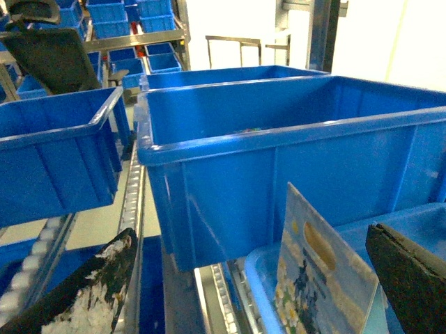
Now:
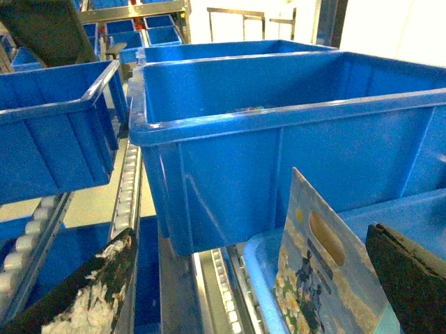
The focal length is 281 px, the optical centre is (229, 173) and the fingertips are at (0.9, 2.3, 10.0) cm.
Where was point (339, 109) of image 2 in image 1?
[331, 129]
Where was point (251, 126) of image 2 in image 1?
[248, 146]
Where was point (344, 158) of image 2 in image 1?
[337, 175]
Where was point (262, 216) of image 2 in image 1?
[261, 232]
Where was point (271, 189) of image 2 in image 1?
[269, 206]
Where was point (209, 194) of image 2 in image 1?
[210, 211]
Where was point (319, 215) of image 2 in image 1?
[312, 224]
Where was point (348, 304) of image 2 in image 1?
[341, 306]
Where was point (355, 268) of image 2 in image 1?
[344, 271]
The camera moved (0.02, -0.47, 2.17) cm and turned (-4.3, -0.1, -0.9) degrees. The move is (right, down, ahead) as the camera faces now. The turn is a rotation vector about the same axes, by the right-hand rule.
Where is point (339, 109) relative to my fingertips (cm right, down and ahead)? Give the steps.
Match in image 1: (331, 129)
Lens distortion: small
Corrected for the turn = (331, 129) rotated by (4.3, 0.1, 0.9) degrees = (334, 109)
Parallax in x = 334 − 339 = -5 px, too small to triangulate
Depth by eye ≈ 28.3 cm
Right of the camera ≈ 11.2 cm
Down from the camera ≈ -6.6 cm
From the fingertips = (right, down, depth) − fingertips = (11.2, -6.6, 28.3) − (0.9, 2.3, 10.0) = (10.3, -8.9, 18.3) cm
Between the fingers? no
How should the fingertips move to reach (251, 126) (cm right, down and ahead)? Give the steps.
Match in image 1: (248, 146)
Lens distortion: small
Corrected for the turn = (248, 146) rotated by (4.3, 0.1, 0.9) degrees = (249, 125)
Parallax in x = 249 − 251 = -2 px, too small to triangulate
Depth by eye ≈ 26.4 cm
Right of the camera = (x − centre x) × depth / focal length = (251 − 229) × 26.4 / 281 = 2.1 cm
Down from the camera = (y − centre y) × depth / focal length = (126 − 173) × 26.4 / 281 = -4.4 cm
From the fingertips = (right, down, depth) − fingertips = (2.1, -4.4, 26.4) − (0.9, 2.3, 10.0) = (1.2, -6.7, 16.4) cm
Between the fingers? no
